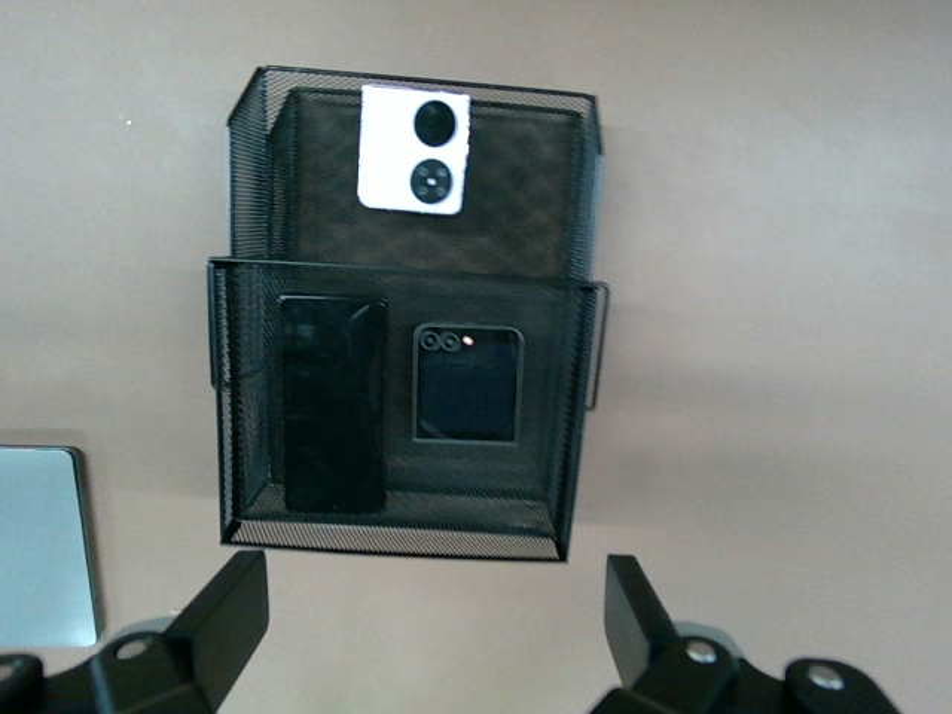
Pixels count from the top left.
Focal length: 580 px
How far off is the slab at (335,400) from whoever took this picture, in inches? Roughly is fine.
15in.
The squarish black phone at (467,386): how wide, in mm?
68mm.
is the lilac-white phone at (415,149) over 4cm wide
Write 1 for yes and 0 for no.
1
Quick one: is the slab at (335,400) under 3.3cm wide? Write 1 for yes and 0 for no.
0
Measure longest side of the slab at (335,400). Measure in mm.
154mm.
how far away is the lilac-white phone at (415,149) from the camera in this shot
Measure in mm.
412mm.
